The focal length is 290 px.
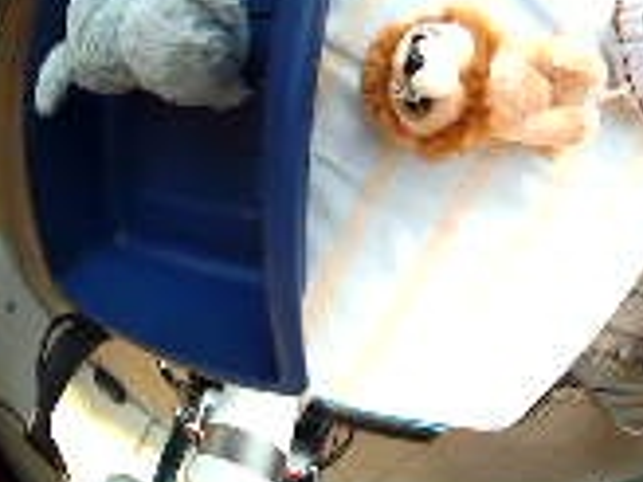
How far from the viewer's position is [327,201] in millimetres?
226

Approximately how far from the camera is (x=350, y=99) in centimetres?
18.7

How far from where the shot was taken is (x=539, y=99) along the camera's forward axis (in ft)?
0.35

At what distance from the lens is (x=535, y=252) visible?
20.4 cm

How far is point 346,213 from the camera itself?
8.91 inches

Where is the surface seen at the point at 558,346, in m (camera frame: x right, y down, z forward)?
(0.230, 0.133, 0.248)

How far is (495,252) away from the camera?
212 millimetres

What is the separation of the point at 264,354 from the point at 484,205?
18.4cm

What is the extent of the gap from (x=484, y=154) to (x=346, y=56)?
0.12 m

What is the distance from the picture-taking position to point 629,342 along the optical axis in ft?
3.43

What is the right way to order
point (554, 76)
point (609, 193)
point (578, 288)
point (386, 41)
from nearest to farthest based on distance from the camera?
1. point (554, 76)
2. point (386, 41)
3. point (609, 193)
4. point (578, 288)

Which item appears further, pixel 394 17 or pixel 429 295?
pixel 429 295

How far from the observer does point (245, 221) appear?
0.25 meters

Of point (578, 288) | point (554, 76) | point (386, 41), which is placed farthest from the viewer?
point (578, 288)

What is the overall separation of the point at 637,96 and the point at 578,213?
0.11m

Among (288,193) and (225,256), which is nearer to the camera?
(288,193)

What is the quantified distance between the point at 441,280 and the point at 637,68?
0.723 feet

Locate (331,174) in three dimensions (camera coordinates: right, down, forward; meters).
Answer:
(0.006, -0.047, 0.215)

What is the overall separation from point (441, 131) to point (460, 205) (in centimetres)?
8.2

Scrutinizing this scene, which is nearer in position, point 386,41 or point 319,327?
point 386,41

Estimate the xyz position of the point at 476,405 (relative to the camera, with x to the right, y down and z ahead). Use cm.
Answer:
(15.7, 20.7, 30.9)

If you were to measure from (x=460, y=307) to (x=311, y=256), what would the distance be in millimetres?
133

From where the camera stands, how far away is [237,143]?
0.22m
